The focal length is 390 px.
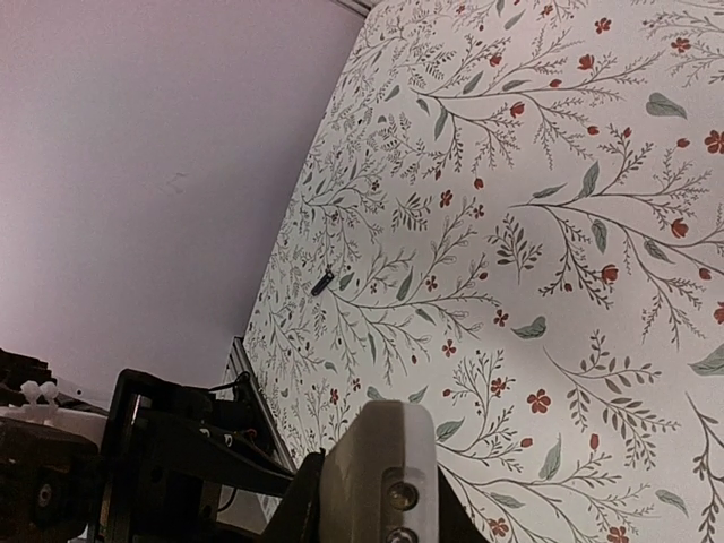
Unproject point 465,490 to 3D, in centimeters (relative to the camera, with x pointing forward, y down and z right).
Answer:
(25.1, 16.5, 7.6)

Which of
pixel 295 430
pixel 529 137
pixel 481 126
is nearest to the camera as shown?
pixel 529 137

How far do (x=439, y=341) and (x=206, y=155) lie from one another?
1.783ft

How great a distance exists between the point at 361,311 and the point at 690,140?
0.34 metres

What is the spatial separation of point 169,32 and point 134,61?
79mm

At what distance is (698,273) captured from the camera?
15.6cm

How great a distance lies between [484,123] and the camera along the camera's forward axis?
1.054ft

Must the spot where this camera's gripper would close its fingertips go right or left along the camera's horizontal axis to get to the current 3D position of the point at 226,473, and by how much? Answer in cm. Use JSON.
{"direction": "left", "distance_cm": 5.3}

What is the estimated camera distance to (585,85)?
0.24 metres

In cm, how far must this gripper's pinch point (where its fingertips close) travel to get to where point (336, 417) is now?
33.9

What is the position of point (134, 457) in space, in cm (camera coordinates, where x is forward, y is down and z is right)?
(12.4, 7.6, -9.2)

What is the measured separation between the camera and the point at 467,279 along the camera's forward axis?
0.30m

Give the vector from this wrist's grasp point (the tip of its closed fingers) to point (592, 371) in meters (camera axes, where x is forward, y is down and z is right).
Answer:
(0.107, 0.009, 0.137)

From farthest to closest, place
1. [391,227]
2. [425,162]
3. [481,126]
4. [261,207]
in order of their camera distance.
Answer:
[261,207]
[391,227]
[425,162]
[481,126]

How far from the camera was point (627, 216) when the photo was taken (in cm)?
20.0

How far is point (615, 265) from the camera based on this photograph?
20.2cm

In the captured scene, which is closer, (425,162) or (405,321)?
(405,321)

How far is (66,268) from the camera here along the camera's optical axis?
0.57 metres

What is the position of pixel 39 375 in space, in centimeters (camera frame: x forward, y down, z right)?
(18.7, 7.0, -21.6)

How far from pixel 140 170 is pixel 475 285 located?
1.948ft

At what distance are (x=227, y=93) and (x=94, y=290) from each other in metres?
0.45

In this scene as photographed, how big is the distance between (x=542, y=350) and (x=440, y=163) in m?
0.21

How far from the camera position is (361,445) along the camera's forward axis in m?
0.06

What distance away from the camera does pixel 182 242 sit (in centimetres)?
67.0

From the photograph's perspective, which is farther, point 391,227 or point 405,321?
point 391,227

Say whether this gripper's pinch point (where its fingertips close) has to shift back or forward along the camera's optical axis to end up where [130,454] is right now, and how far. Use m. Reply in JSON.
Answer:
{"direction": "forward", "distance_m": 0.032}

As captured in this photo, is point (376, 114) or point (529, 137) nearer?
point (529, 137)
